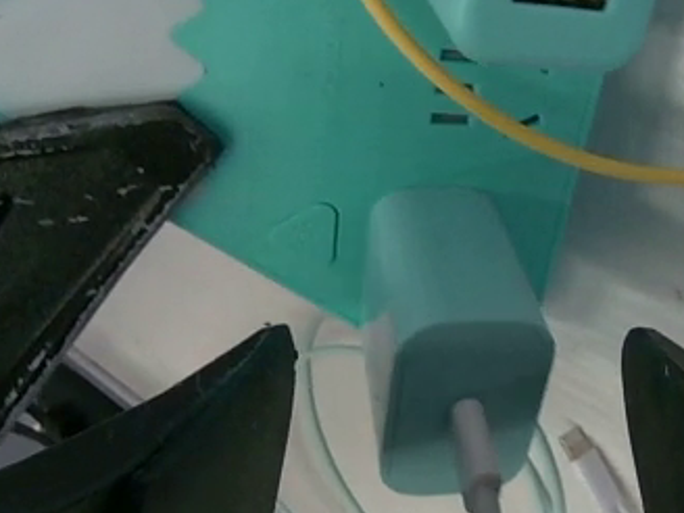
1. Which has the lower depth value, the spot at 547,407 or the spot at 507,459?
The spot at 507,459.
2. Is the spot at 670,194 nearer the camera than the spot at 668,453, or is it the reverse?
The spot at 668,453.
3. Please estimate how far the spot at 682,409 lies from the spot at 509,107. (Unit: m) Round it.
0.06 meters.
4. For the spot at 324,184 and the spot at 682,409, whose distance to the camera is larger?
The spot at 324,184.
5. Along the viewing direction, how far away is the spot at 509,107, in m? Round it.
0.15 meters.
